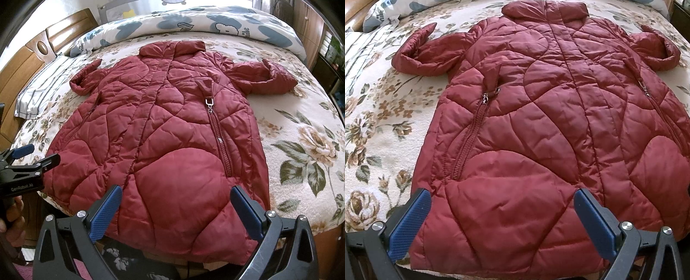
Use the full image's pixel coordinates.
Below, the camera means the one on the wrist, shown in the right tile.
Of the two, point (455, 201) and the dark red quilted long coat at (551, 130), which is closest to the camera? Point (455, 201)
What's the camera depth reading for the floral cover at (358, 153) in centimeters? About 27 cm
Camera-to-point (521, 5) range in centimeters? About 38 cm
what is distance between the floral cover at (358, 153) and point (509, 232)
In centimeters, please. About 39 cm
In this picture, how far from the camera is point (521, 71) in centimeters? About 27 cm
Which is the more faraway one, point (542, 133) or point (509, 232)? Point (542, 133)
